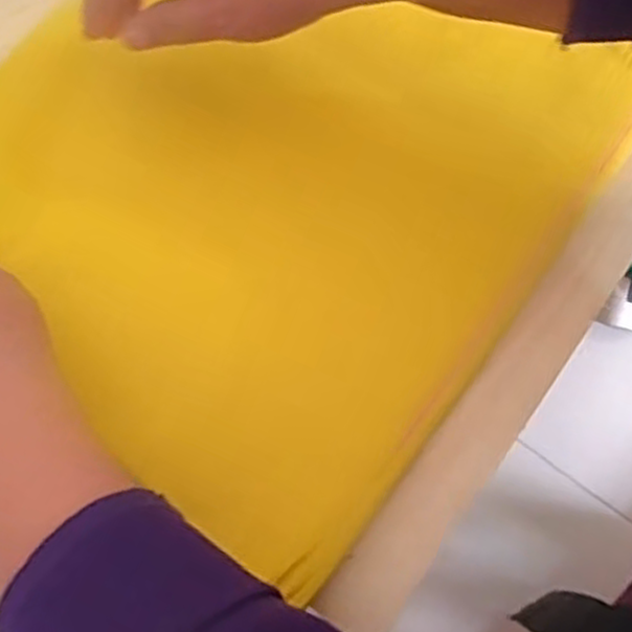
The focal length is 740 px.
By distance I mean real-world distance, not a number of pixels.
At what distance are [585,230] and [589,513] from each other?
1.459 feet

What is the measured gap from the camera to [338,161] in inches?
15.26

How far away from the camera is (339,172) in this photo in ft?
1.266

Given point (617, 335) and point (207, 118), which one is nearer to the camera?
point (207, 118)

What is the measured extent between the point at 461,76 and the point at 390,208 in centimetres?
8.9

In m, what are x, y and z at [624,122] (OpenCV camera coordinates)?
(0.169, -0.108, 0.403)

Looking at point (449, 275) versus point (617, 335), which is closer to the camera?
point (449, 275)

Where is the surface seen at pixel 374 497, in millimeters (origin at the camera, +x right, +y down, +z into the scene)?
(23, 73, 324)

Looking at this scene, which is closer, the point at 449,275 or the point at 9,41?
the point at 449,275

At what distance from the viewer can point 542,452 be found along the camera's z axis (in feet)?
2.523

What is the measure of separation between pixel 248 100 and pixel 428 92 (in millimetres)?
100

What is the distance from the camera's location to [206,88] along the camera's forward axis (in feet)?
1.249

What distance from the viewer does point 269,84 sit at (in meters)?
0.389

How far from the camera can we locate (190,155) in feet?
1.220

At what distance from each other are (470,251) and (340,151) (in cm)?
8.6

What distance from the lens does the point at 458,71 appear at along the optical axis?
1.318 ft

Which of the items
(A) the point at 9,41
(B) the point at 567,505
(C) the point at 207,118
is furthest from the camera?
(B) the point at 567,505

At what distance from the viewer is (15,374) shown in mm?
256

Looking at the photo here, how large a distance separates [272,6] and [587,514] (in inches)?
24.26

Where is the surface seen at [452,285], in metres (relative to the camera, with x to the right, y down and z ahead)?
(0.068, -0.017, 0.376)

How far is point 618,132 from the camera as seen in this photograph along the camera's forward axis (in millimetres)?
402

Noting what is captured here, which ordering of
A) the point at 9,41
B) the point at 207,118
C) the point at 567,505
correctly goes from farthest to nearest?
the point at 567,505 > the point at 9,41 > the point at 207,118

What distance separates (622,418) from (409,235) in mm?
499
